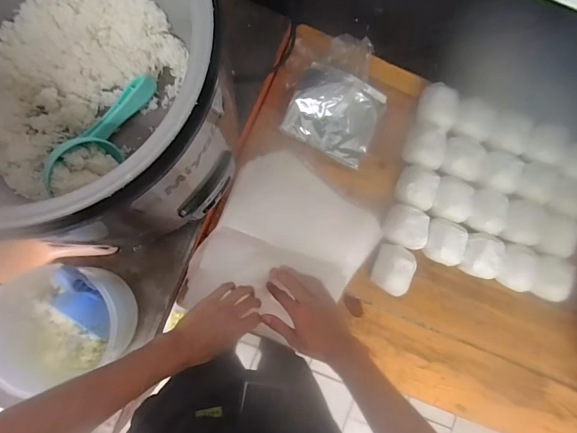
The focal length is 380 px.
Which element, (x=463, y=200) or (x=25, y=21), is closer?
(x=25, y=21)

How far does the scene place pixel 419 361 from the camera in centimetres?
69.3

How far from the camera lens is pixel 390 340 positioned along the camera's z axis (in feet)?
2.268

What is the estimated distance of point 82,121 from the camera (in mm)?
518

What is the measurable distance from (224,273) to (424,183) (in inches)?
15.53

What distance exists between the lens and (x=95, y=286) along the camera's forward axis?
19.43 inches

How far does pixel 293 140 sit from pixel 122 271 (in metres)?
0.377

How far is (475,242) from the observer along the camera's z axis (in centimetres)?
68.9

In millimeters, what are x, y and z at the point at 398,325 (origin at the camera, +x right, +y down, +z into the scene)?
(204, 201, 693)

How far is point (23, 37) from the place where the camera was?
50.6 centimetres

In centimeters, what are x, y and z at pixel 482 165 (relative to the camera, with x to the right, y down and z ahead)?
(37.6, -9.9, 72.4)

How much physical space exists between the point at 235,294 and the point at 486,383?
0.510 m

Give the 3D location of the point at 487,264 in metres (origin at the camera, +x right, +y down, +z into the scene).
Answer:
(0.365, 0.088, 0.683)

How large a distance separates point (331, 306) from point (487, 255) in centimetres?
31.8

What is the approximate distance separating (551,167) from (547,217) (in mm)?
98

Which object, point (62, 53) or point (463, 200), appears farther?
point (463, 200)

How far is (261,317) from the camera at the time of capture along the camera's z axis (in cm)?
57.2

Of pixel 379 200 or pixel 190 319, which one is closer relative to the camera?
pixel 190 319

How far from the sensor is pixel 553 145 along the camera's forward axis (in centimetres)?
71.2

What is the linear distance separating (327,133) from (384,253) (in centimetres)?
24.7

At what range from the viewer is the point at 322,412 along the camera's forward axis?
44.3 cm
